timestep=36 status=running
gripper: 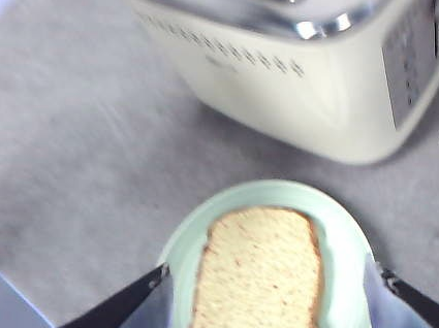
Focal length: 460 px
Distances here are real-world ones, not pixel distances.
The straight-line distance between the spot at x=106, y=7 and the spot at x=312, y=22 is 0.50 m.
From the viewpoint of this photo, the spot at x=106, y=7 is 0.72 m away.
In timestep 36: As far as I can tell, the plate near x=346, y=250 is 0.38 m from the camera.
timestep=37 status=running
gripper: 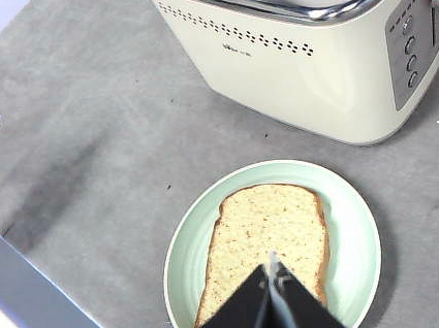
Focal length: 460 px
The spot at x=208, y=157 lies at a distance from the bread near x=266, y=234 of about 0.14 m.
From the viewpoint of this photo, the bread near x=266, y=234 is 0.42 m away.
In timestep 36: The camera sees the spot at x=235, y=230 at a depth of 0.41 m.
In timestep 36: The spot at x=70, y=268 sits 0.51 m from the camera.
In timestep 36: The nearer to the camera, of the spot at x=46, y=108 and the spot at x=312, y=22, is the spot at x=312, y=22.
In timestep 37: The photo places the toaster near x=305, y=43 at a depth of 0.34 m.
